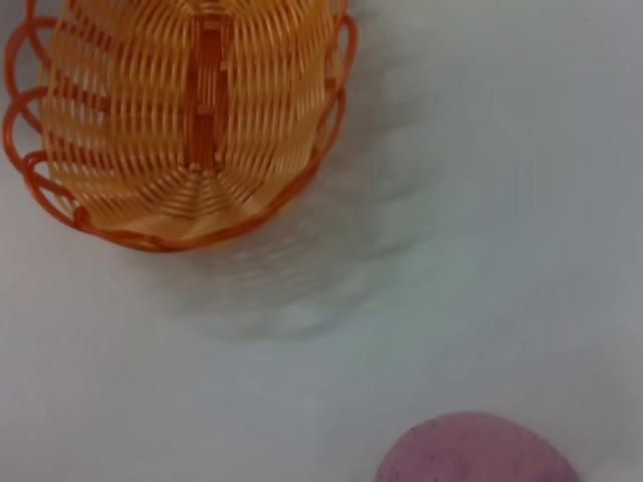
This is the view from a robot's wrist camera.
Relative to the peach at (472, 450), the spot at pixel (263, 456) is further back by 3.6 cm.
The distance between the camera and the basket at (192, 111) comes out to 25.7 cm.
The real-world distance between the peach at (472, 450) and the basket at (192, 111) is approximately 17.2 cm.
The direct distance between the spot at pixel (263, 456) and the spot at pixel (159, 54) works out to 17.2 cm.
The spot at pixel (372, 449) appears at a camera distance of 20.9 cm.
